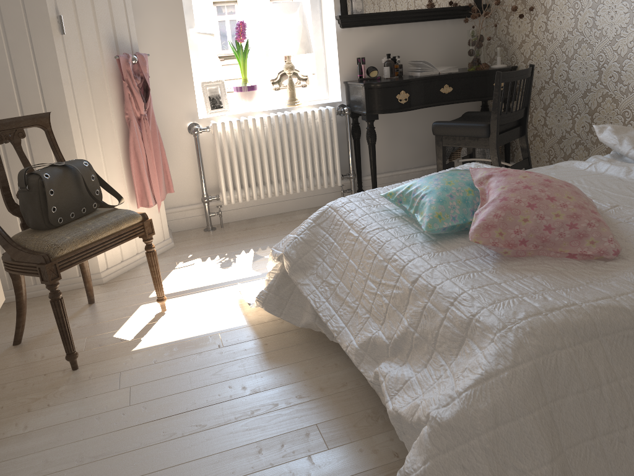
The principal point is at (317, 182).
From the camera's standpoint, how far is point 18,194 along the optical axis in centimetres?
204

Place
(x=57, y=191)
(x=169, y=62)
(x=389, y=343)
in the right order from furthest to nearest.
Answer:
(x=169, y=62), (x=57, y=191), (x=389, y=343)

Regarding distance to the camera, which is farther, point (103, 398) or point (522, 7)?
point (522, 7)

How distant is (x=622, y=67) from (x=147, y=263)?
273 cm

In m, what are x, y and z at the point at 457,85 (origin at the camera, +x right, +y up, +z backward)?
(0.89, 0.62, -3.48)

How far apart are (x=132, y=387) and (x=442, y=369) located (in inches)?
45.9

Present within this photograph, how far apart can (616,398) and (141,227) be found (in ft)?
5.97

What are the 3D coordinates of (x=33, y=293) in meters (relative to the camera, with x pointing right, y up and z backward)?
(-1.39, -0.54, -2.67)

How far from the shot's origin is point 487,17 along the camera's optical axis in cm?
349

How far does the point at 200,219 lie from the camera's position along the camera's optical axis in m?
3.52

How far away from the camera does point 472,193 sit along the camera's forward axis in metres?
1.61

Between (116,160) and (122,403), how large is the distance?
140 centimetres

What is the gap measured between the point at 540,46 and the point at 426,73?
708mm

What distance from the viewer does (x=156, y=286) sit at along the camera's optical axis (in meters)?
2.37

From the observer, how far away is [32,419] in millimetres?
1739

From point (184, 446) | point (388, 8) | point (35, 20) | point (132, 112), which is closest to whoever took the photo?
point (184, 446)

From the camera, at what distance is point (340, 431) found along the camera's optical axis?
1559 millimetres

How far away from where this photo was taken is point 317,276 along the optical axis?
6.22ft

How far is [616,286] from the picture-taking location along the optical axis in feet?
3.86

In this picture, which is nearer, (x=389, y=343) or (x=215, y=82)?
(x=389, y=343)

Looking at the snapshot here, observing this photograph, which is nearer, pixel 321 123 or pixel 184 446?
pixel 184 446

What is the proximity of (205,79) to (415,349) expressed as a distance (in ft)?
8.92

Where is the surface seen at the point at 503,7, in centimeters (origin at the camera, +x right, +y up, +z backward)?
(125, 117, -367)
